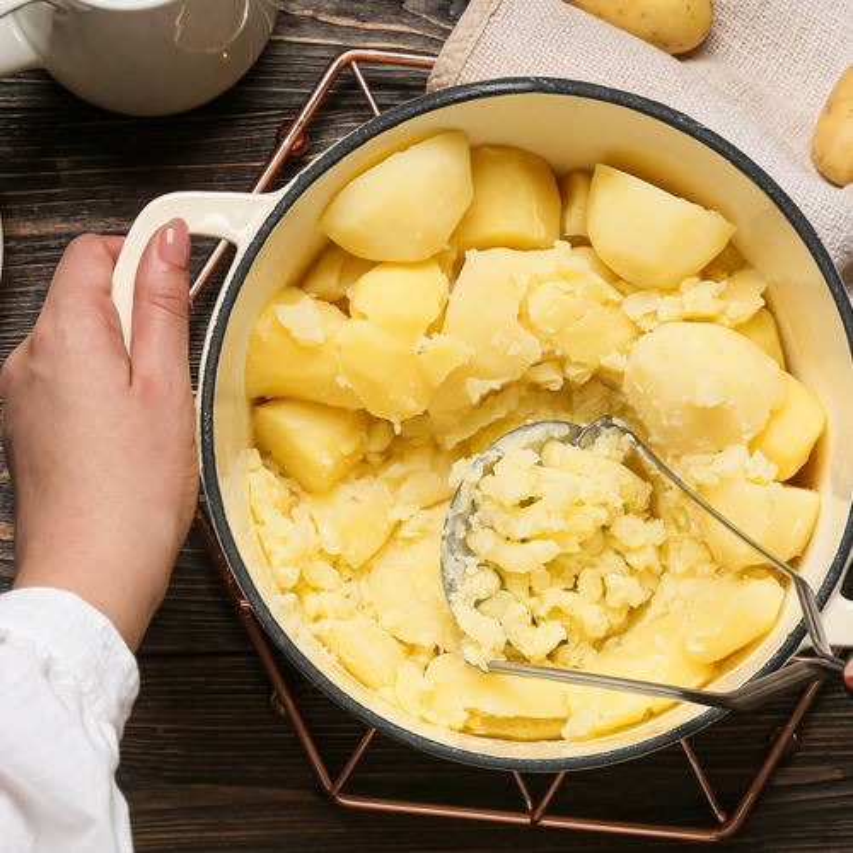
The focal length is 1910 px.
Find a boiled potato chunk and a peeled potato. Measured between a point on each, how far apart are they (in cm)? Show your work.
Boiled potato chunk: at (492, 323), depth ≈ 72.7 cm
Peeled potato: at (702, 386), depth ≈ 71.2 cm
Difference across the image ≈ 8.1 cm
Depth difference = 72.7 − 71.2 = 1.5 cm
Straight-line distance = √(difference across the image² + depth difference²) = √(8.1² + 1.5²) = 8.2 cm
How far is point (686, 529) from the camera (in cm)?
75.6
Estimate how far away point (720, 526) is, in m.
0.724
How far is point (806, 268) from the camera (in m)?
0.705
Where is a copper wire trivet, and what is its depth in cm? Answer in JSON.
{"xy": [524, 794], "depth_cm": 80.9}
